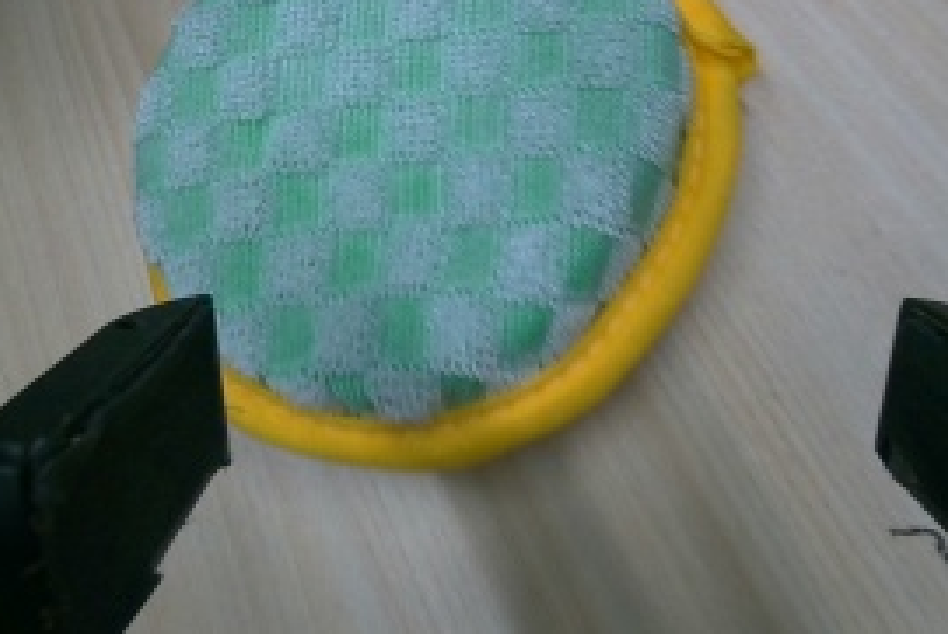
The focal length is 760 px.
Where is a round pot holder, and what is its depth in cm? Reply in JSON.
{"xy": [439, 117], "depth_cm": 12.9}
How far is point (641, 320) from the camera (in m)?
0.13
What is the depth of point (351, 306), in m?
0.13
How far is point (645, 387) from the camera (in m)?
0.14
